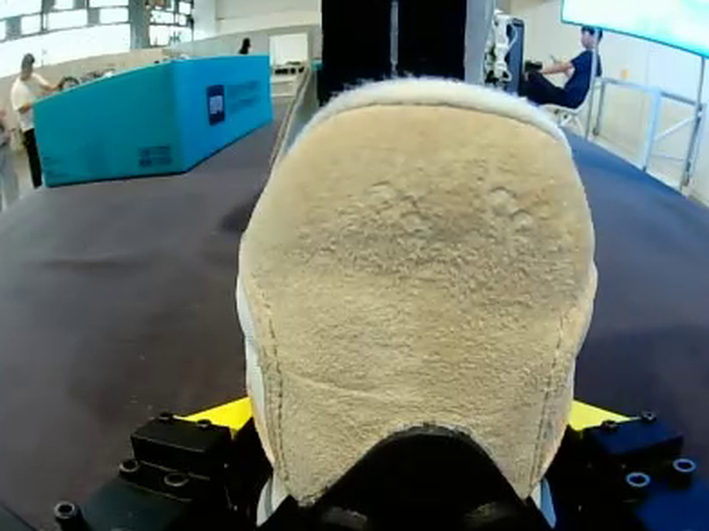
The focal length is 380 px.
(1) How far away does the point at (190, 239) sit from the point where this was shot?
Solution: 27.6 cm
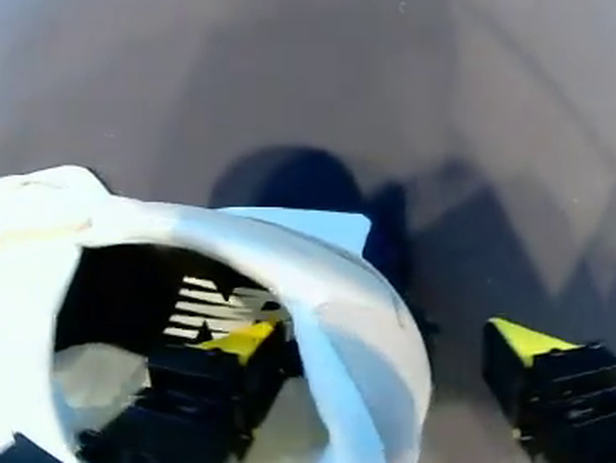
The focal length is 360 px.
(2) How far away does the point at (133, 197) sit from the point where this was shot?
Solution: 17.1 cm
